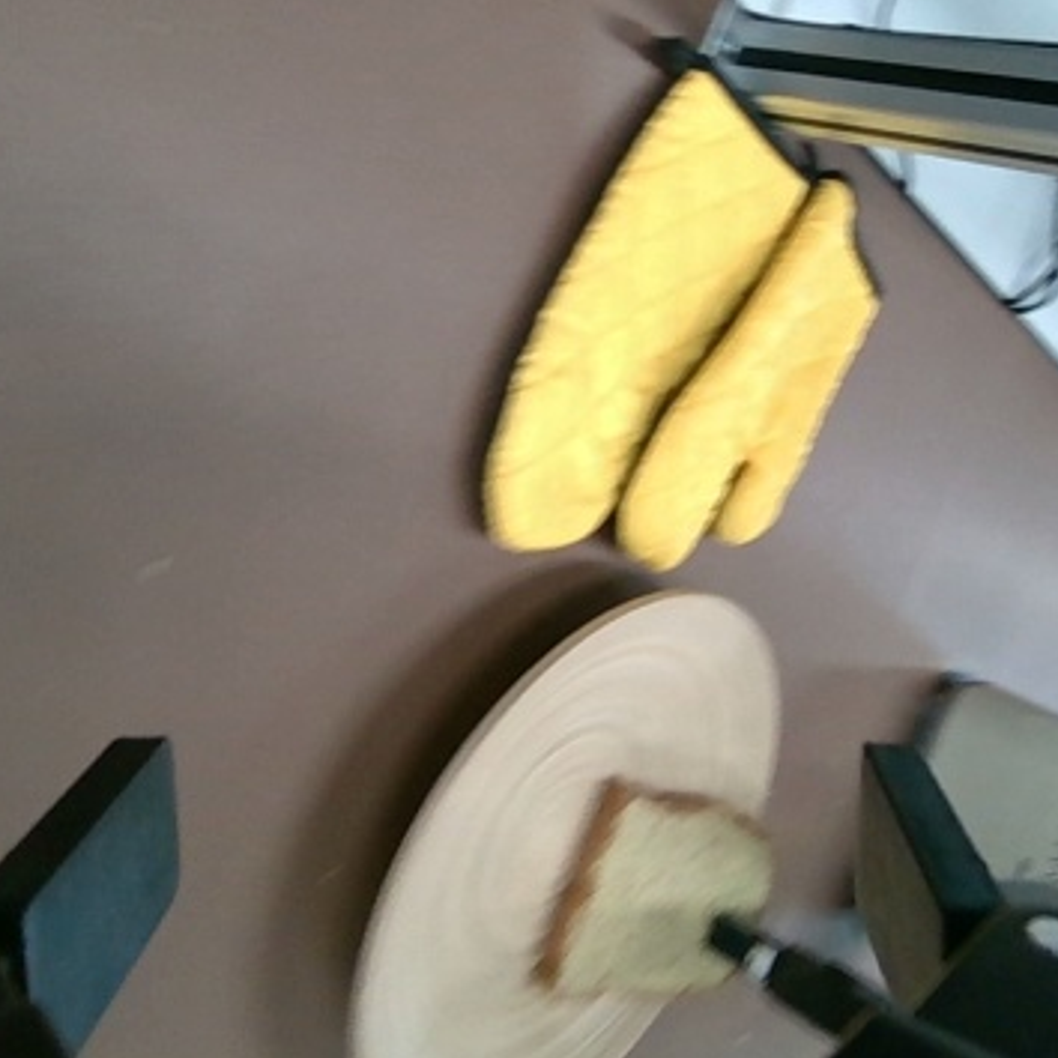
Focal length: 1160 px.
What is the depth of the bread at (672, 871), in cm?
62.4
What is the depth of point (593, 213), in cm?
52.1
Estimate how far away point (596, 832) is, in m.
0.62
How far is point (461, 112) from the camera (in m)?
0.45
